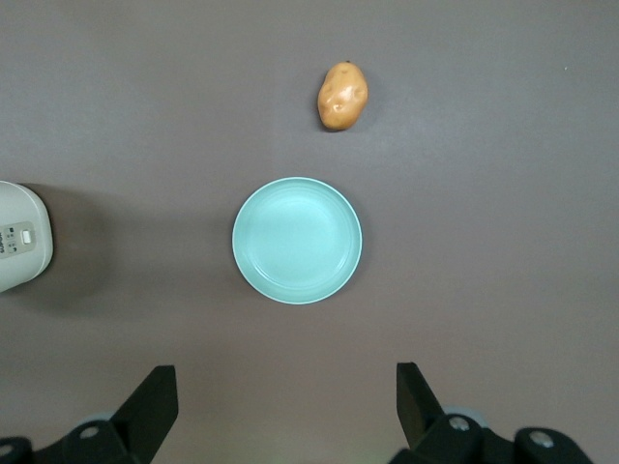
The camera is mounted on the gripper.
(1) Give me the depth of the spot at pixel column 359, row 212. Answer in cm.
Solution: I'd estimate 58.1 centimetres.
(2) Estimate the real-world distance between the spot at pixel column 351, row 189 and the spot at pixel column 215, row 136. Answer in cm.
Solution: ~22.3 centimetres
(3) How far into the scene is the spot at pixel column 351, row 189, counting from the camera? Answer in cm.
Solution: Maybe 57.6 centimetres.
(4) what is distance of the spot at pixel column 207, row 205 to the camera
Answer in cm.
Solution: Somewhere near 58.3 centimetres.
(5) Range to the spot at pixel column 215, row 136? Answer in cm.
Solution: I'd estimate 56.5 centimetres.
